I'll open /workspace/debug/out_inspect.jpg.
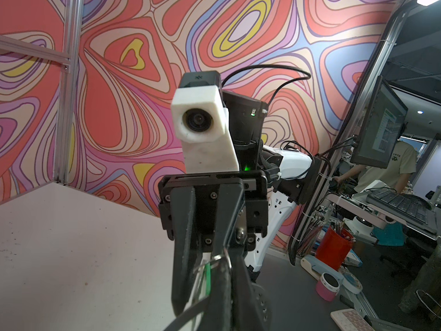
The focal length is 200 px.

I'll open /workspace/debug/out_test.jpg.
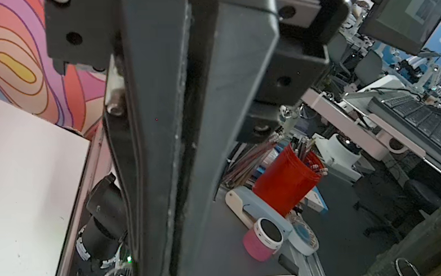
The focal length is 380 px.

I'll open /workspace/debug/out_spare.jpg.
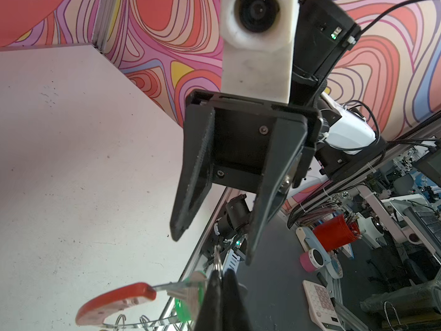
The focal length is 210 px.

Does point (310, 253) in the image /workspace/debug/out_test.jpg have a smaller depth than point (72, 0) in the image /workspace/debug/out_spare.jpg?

no

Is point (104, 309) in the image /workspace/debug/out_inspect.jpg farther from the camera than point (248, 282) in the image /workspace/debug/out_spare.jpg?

no

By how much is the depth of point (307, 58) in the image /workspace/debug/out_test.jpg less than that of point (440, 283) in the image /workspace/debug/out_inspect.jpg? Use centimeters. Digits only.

156.8

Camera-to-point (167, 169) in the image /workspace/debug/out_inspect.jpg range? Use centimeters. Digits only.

80.6

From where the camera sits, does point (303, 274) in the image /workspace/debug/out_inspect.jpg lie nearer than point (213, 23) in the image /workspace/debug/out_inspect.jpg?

no

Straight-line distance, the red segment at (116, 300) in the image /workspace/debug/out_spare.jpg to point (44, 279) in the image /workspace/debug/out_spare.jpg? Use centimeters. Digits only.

36.6

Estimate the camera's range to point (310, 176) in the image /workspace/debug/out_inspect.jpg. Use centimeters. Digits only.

47.0

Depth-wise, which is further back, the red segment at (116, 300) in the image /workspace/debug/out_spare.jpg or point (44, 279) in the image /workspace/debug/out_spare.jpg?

point (44, 279) in the image /workspace/debug/out_spare.jpg

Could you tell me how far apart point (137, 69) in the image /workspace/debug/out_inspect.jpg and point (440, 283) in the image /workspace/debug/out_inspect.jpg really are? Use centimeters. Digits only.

282.6

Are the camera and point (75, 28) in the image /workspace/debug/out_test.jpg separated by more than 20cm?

no

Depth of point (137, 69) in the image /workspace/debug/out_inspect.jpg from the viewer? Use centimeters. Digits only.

71.2

